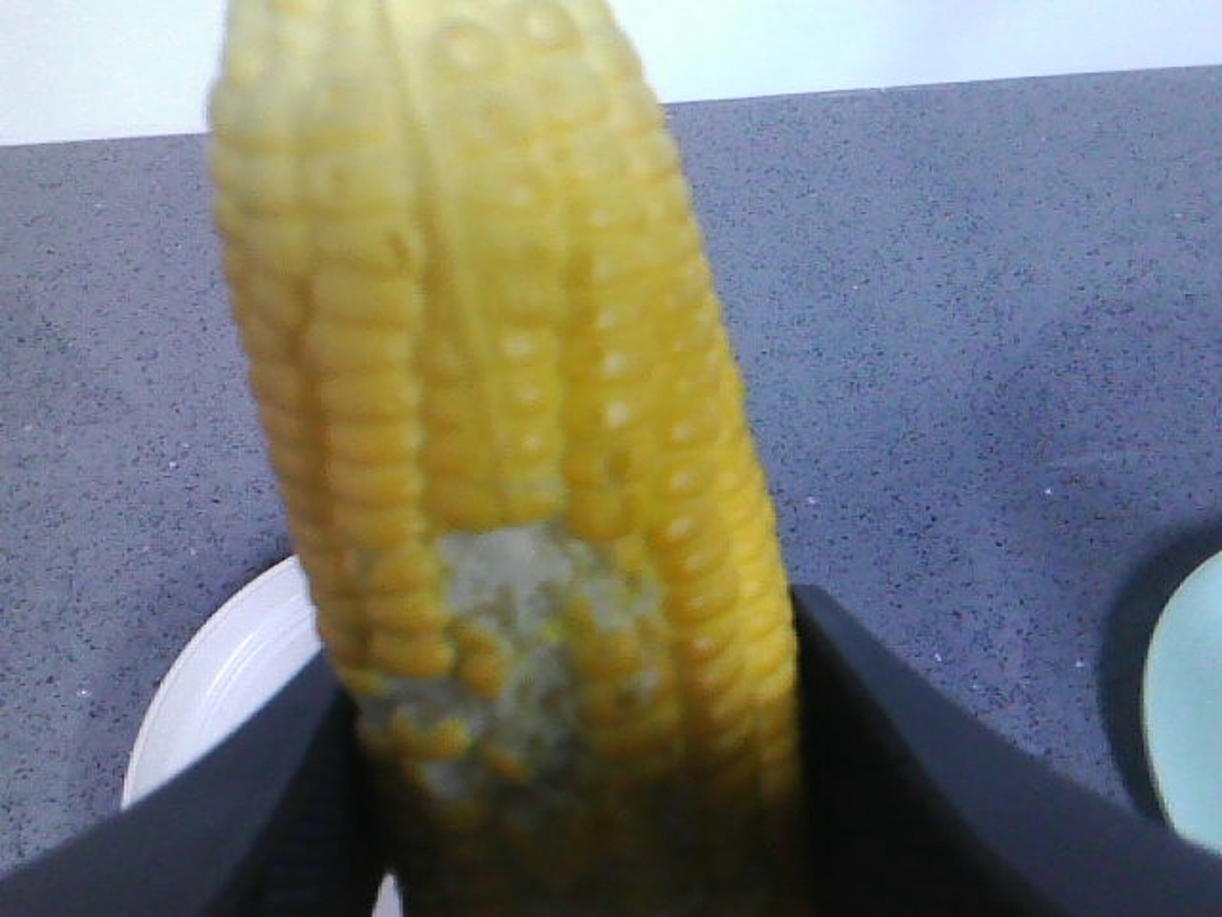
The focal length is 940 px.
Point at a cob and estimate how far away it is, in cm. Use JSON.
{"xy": [499, 386], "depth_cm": 7.9}
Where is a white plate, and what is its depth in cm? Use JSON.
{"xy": [256, 640], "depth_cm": 38.1}
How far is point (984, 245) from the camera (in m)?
0.519
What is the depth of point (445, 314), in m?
0.077
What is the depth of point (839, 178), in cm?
53.9
